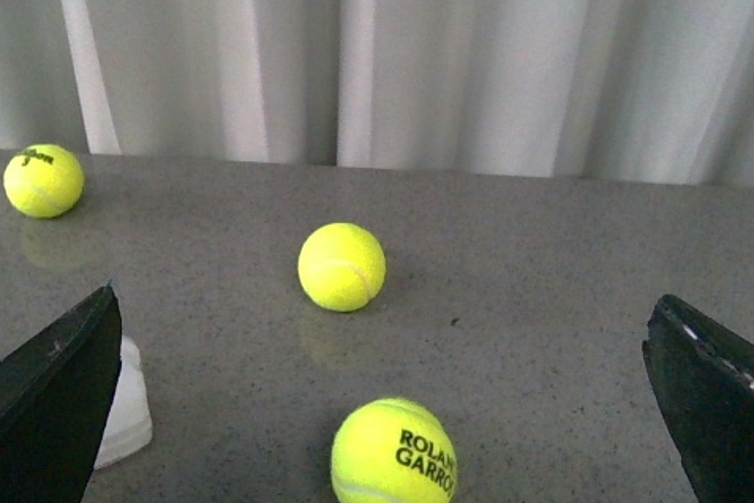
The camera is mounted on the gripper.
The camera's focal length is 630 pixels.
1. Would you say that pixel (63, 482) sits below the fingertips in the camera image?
Yes.
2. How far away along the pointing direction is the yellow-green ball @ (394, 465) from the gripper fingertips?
It's 12.2 centimeters.
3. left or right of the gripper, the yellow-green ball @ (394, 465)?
Right, as far as I can tell.
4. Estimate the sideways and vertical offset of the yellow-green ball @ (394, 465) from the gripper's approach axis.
The gripper should go 2.8 centimeters right and 21.7 centimeters down.
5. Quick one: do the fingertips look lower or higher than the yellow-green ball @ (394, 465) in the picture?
In the picture, the fingertips appear higher than the yellow-green ball @ (394, 465).
